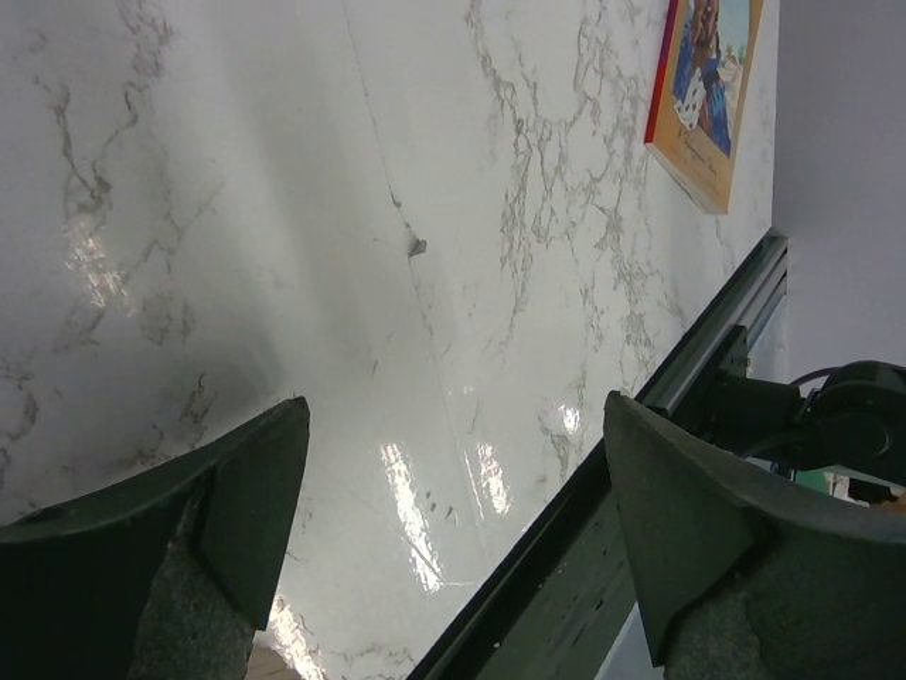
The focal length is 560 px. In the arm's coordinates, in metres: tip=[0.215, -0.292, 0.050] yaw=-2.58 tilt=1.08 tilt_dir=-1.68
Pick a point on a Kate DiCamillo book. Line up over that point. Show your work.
Kate DiCamillo book: at (709, 34)
Spot straight below the gripper: (354, 390)
Error right in the image ≈ 0.282 m
Error up in the image ≈ 0.191 m
Image right, in the arm's axes = (cos(yaw), sin(yaw)) = (cos(-2.58), sin(-2.58)) = (-0.846, -0.533)
Image up, in the arm's axes = (-sin(yaw), cos(yaw)) = (0.533, -0.846)
Move = error right × image right + error up × image up = 0.282 × (-0.846, -0.533) + 0.191 × (0.533, -0.846) = (-0.137, -0.312) m
Goal = tip + move = (0.215, -0.292) + (-0.137, -0.312) = (0.078, -0.604) m
Distance to move = √((-0.137)² + (-0.312)²) = 0.341 m
Lined up already (within 0.02 m)? 0.341 ≥ 0.02, so no
